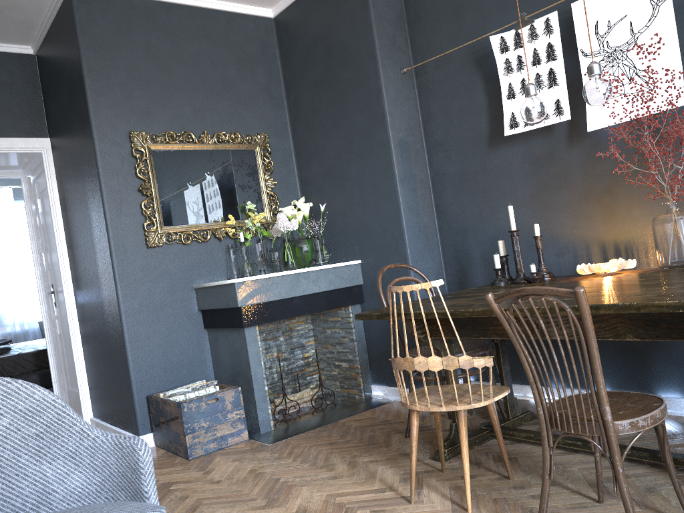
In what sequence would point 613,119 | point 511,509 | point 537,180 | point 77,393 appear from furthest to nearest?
point 77,393, point 537,180, point 613,119, point 511,509

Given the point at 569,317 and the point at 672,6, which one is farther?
the point at 672,6

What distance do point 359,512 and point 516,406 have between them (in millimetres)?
1156

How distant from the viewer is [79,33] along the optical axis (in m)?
3.74

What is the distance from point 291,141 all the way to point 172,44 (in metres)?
1.10

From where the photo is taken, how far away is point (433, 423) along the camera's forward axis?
3315 millimetres

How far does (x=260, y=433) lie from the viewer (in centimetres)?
364

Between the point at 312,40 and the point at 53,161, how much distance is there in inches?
87.4

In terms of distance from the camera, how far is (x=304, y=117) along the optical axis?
4.47m

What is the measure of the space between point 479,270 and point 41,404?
8.86ft

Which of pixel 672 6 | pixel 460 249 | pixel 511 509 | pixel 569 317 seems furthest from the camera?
pixel 460 249

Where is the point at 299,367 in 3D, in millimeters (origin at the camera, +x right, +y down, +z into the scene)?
(-319, 765, 4451)

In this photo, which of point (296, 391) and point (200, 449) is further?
point (296, 391)

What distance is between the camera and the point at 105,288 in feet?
12.9

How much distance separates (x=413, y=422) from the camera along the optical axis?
7.67 feet

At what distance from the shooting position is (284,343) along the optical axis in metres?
4.39

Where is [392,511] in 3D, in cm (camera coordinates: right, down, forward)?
(19, 94, 225)

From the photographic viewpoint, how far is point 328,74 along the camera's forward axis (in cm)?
419

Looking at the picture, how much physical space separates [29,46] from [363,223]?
9.76 ft

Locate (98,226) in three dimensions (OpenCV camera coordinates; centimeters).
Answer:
(-160, -26, 388)

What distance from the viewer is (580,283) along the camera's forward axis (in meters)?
2.54

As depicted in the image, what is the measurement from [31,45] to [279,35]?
1915 mm

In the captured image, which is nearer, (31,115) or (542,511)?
(542,511)
